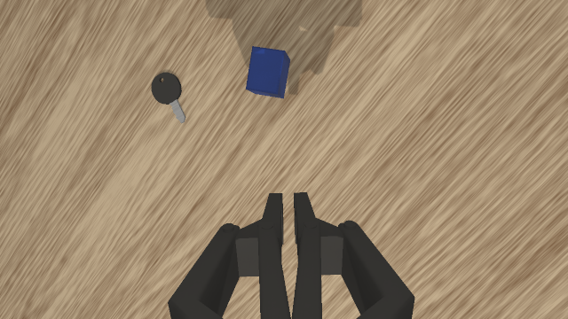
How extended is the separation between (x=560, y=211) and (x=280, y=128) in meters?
0.209

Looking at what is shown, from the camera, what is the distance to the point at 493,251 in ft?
0.717

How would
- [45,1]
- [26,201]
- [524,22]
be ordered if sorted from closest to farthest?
[524,22] → [45,1] → [26,201]

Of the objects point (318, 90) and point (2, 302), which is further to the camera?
point (2, 302)

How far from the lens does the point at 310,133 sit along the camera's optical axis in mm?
233

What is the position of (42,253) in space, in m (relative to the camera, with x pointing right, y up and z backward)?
(-0.233, -0.091, -0.286)

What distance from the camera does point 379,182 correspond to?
0.228 metres

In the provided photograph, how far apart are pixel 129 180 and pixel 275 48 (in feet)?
0.561

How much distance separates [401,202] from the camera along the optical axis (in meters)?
0.226

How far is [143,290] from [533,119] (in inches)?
13.47

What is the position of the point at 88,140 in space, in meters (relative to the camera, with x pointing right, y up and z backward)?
(-0.176, 0.017, -0.267)

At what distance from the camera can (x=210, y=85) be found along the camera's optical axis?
9.58 inches

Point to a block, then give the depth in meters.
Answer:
[268,72], 0.206 meters

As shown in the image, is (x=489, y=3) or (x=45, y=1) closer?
(x=489, y=3)

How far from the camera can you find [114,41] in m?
0.254

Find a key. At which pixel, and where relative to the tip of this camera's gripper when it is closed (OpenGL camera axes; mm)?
(169, 92), offset (-98, 81, -96)

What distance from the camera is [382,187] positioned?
0.747 feet

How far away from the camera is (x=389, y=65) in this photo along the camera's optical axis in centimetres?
21.9

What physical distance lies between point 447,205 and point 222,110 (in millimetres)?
189
